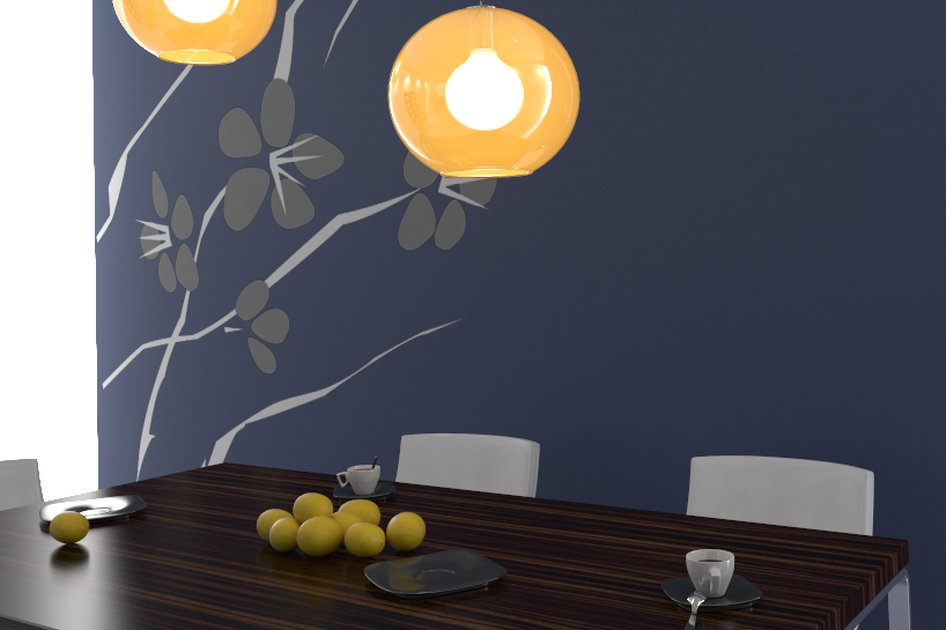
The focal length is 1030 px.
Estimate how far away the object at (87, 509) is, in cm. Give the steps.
Opposite edges: (39, 517), (145, 502)
Physical size ≈ 25.8 cm
Apparent size = √((145 − 39)² + (517 − 502)²) = 107 px
Depth = focal length × physical size / apparent size = 1030 × 25.8 / 107 = 248.4 cm
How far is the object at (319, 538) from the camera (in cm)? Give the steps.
Opposite edges: (296, 535), (342, 535)
Physical size ≈ 9.3 cm
Apparent size = 342 − 296 = 46 px
Depth = focal length × physical size / apparent size = 1030 × 9.3 / 46 = 208.2 cm
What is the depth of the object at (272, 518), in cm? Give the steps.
Opposite edges: (259, 534), (286, 510)
Physical size ≈ 7.7 cm
Apparent size = √((286 − 259)² + (534 − 510)²) = 36 px
Depth = focal length × physical size / apparent size = 1030 × 7.7 / 36 = 220.3 cm
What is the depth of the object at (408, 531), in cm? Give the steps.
Opposite edges: (385, 531), (425, 531)
Physical size ≈ 8.1 cm
Apparent size = 425 − 385 = 40 px
Depth = focal length × physical size / apparent size = 1030 × 8.1 / 40 = 208.6 cm
